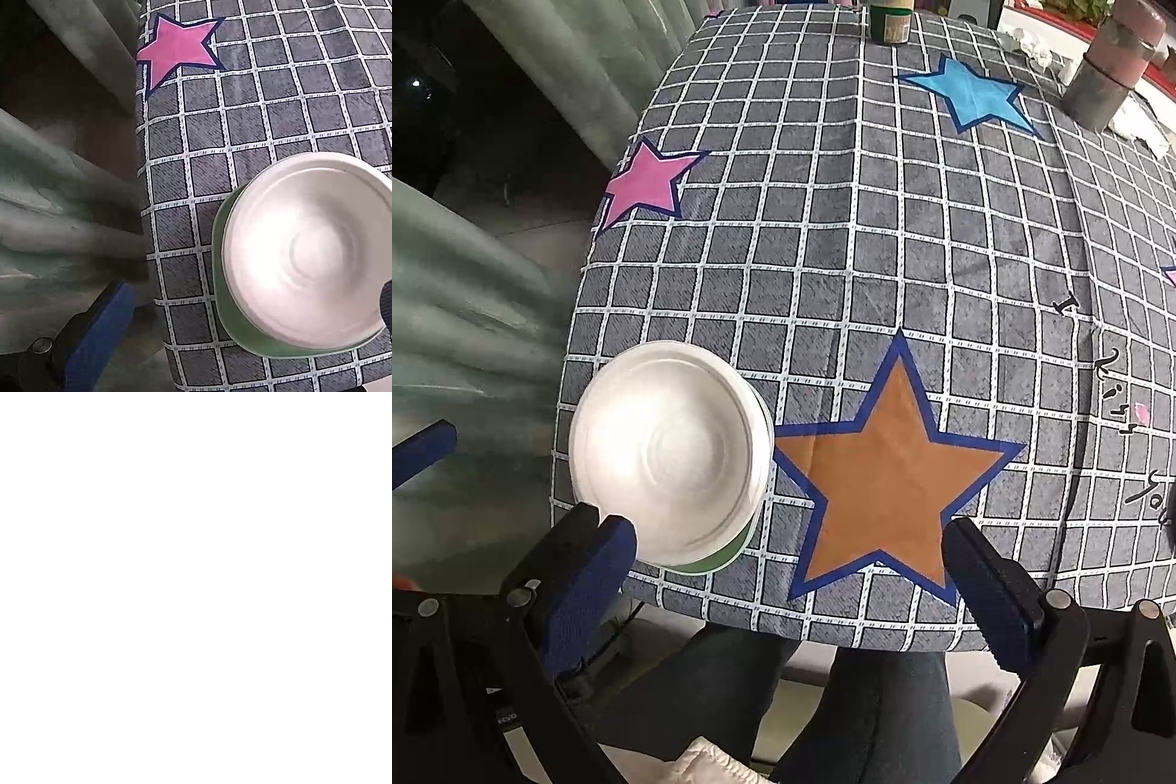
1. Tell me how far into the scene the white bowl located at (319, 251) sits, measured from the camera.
20.5 cm
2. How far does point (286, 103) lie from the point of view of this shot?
25.8 cm
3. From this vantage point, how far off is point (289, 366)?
22.5 cm
